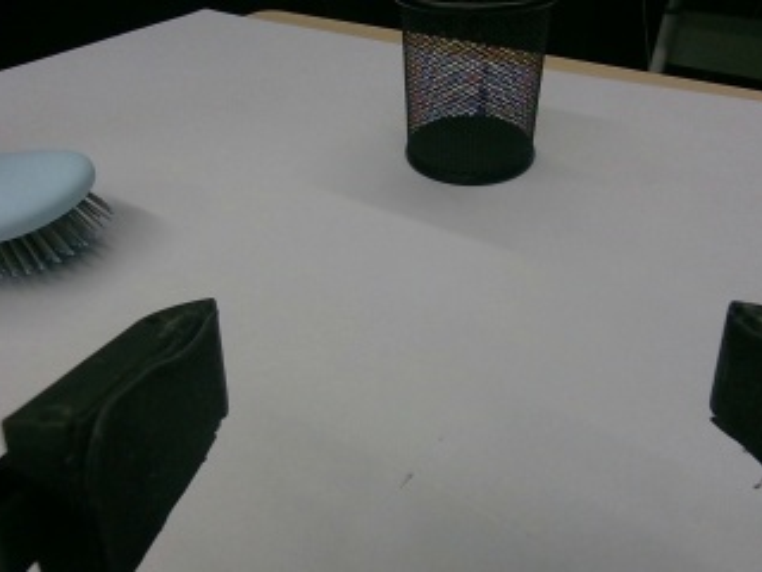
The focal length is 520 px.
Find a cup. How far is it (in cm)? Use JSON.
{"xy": [475, 41], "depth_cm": 25.6}
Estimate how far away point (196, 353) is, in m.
0.075
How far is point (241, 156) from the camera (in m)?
0.343
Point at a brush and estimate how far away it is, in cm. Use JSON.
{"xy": [13, 213], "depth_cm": 22.5}
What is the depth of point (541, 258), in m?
0.257
